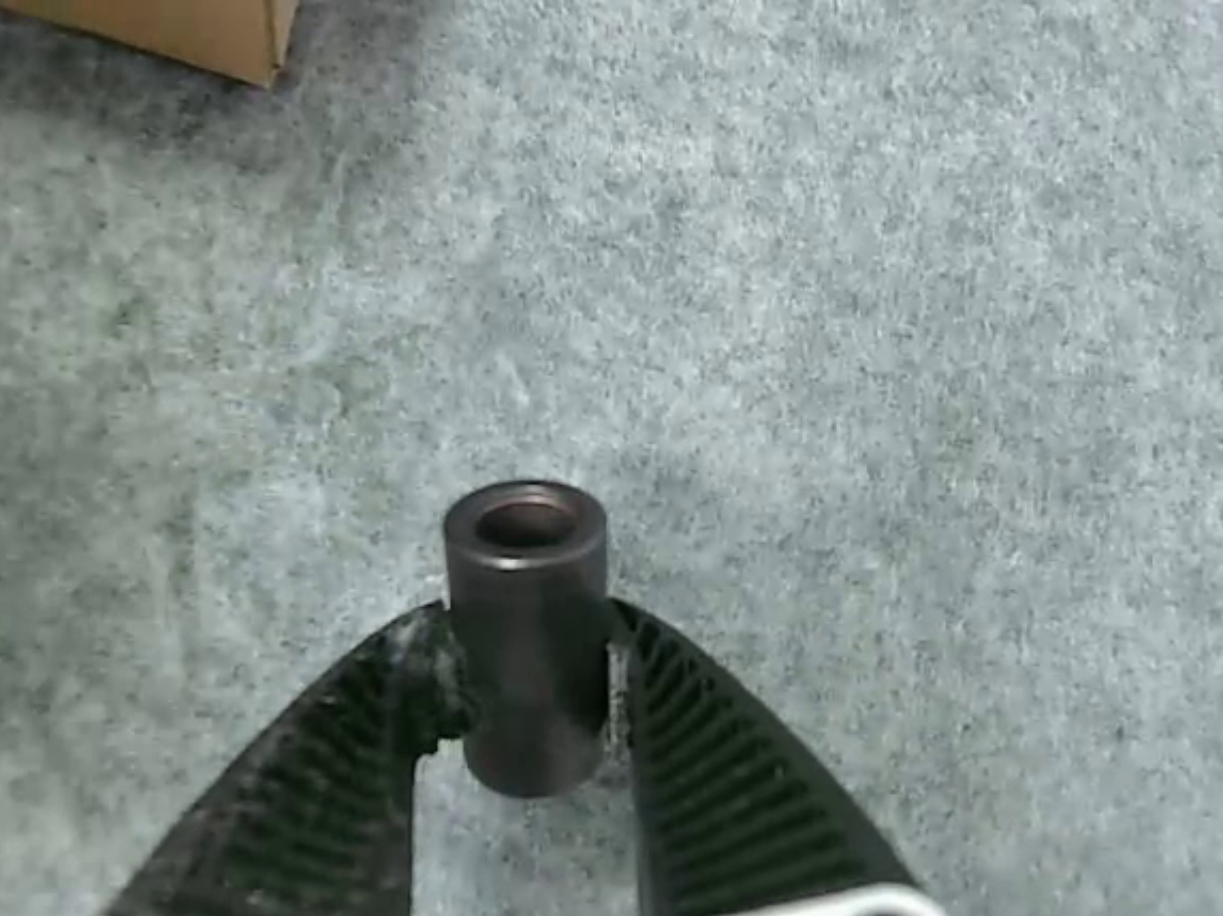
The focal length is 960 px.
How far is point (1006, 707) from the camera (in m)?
0.178
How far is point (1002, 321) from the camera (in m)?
0.194
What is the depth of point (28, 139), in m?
0.152
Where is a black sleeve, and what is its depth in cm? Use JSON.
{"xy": [530, 620], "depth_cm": 11.4}
